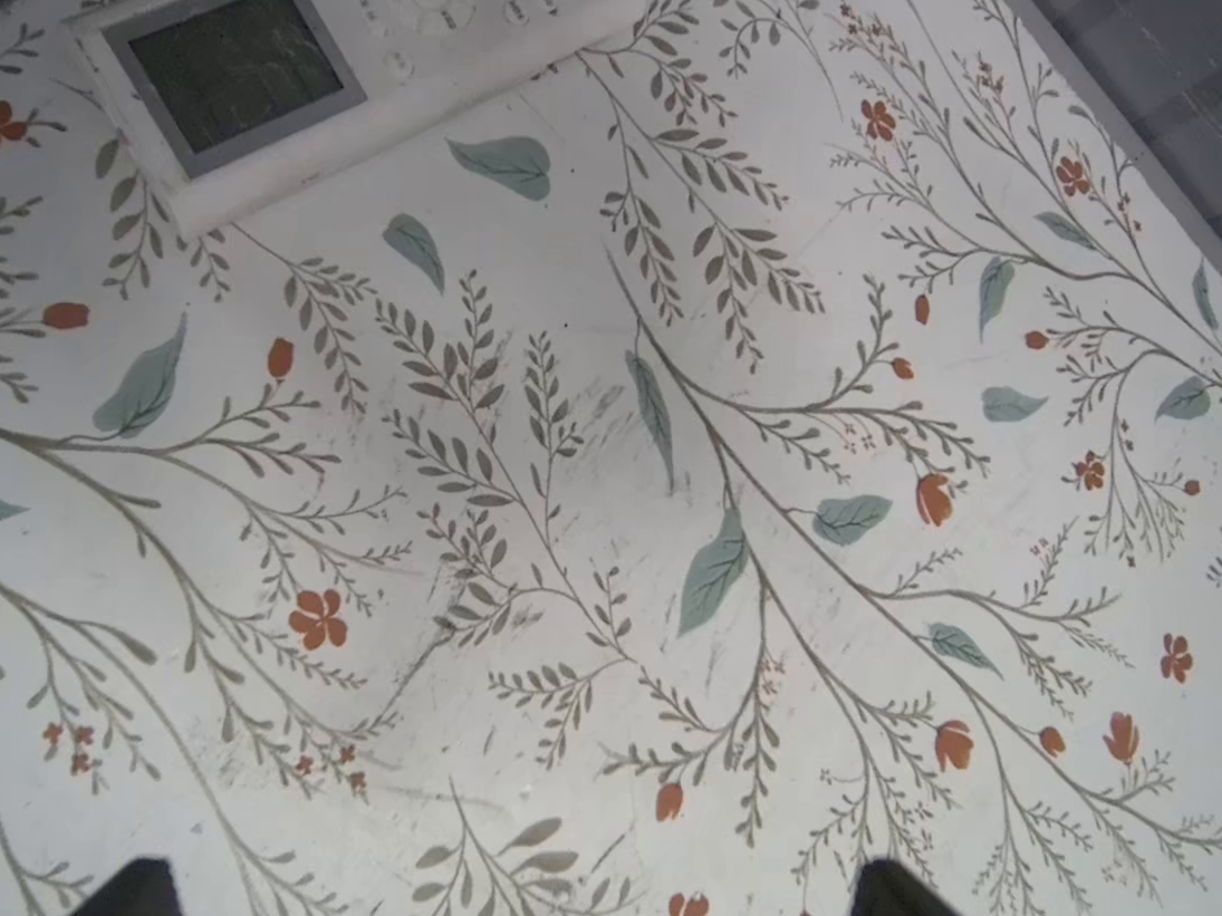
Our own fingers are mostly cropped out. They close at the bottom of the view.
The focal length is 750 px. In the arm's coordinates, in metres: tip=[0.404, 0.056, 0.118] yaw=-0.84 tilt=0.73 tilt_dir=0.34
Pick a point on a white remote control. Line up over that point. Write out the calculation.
White remote control: at (367, 22)
Going straight down, the gripper lands at: (384, 764)
Gap right in the picture ≈ -0.013 m
Gap up in the picture ≈ 0.178 m
Picture right, in the arm's axes = (cos(yaw), sin(yaw)) = (cos(-0.84), sin(-0.84)) = (0.667, -0.745)
Picture up, in the arm's axes = (-sin(yaw), cos(yaw)) = (0.745, 0.667)
Move = gap right · picture right + gap up · picture up = -0.013 · (0.667, -0.745) + 0.178 · (0.745, 0.667) = (0.124, 0.128) m
New position = tip + move = (0.404, 0.056) + (0.124, 0.128) = (0.528, 0.184) m
Length of the move = √(0.124² + 0.128²) = 0.178 m
Lined up before moving (within 0.02 m)? 0.178 ≥ 0.02, so no
